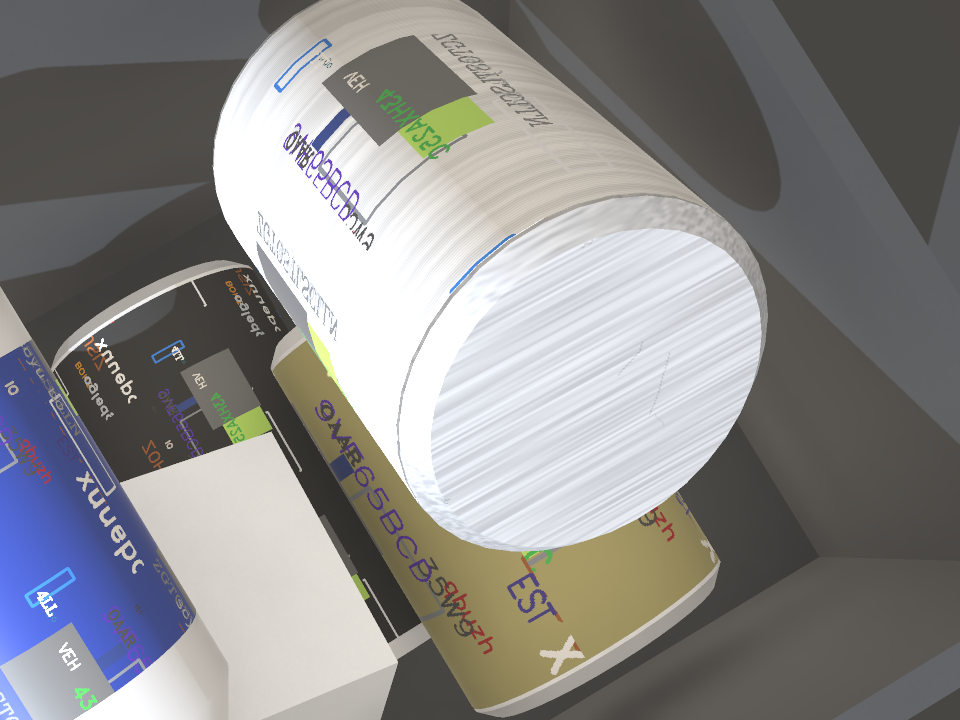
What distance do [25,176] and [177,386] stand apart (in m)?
0.074

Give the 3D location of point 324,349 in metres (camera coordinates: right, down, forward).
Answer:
(-0.029, -0.002, 0.300)

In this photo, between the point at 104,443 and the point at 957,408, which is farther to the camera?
the point at 104,443

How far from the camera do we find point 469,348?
262 mm

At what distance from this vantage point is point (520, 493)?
0.285 m

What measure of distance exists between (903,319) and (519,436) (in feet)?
0.249

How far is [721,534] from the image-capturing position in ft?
1.615

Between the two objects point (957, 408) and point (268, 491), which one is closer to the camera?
point (957, 408)

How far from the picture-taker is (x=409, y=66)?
1.007ft

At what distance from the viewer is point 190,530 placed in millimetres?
364

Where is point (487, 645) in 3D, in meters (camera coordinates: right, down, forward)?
(0.002, 0.069, 0.387)

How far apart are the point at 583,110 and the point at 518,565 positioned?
124 millimetres

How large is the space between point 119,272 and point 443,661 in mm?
157

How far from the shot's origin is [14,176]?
1.249 feet

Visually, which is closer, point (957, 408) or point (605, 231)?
point (605, 231)

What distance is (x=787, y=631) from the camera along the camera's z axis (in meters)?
0.390

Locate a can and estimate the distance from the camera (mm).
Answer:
(488, 269), 259 mm

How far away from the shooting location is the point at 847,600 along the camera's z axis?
38.3 centimetres
